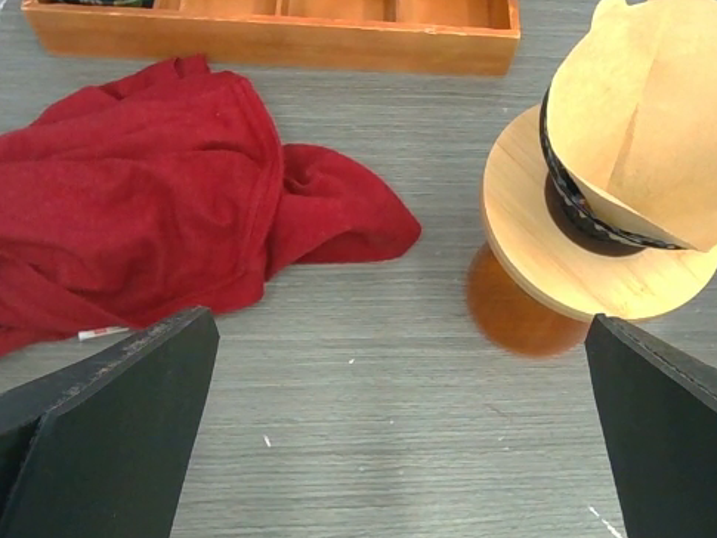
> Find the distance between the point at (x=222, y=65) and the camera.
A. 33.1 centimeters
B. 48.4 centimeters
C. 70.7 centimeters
B. 48.4 centimeters
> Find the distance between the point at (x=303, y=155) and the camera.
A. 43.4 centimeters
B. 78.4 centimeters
A. 43.4 centimeters
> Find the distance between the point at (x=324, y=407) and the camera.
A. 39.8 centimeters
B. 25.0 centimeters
A. 39.8 centimeters
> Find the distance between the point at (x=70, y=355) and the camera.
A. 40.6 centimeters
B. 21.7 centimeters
A. 40.6 centimeters
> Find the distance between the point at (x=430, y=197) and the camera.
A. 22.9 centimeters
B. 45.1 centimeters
B. 45.1 centimeters
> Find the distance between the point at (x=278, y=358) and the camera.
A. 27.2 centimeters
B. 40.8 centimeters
B. 40.8 centimeters
